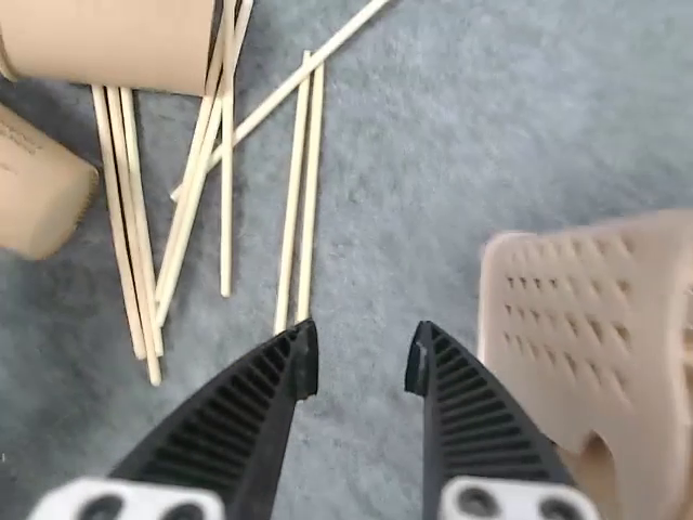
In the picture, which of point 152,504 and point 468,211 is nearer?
point 152,504

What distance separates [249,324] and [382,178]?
0.111 metres

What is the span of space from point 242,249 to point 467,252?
0.128m

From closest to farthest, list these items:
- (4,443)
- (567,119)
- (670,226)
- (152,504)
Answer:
(152,504)
(670,226)
(4,443)
(567,119)

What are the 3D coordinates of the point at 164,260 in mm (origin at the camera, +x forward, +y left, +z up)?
(263, 103, 0)

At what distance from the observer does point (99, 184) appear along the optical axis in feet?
0.854

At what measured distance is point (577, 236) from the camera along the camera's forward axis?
19.3 cm

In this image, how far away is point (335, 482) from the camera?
0.900 feet

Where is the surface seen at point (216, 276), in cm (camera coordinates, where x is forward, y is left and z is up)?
(26.8, 7.7, -0.9)

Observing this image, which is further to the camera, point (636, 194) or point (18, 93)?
point (636, 194)

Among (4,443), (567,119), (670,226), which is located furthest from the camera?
(567,119)

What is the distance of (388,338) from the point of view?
27.8cm

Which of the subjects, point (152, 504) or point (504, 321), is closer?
point (152, 504)

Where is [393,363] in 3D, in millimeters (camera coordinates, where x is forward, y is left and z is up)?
(278, -21, -58)

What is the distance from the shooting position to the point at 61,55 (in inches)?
8.46

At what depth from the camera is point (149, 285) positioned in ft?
0.854

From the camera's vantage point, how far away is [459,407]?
0.100 m

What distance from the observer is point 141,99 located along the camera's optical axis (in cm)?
26.2

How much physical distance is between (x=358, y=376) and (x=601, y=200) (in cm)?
17.8

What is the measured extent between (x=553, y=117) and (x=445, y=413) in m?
0.244

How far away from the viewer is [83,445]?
25.9cm

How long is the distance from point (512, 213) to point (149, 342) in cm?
21.4

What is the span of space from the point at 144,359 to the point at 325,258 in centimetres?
11.1
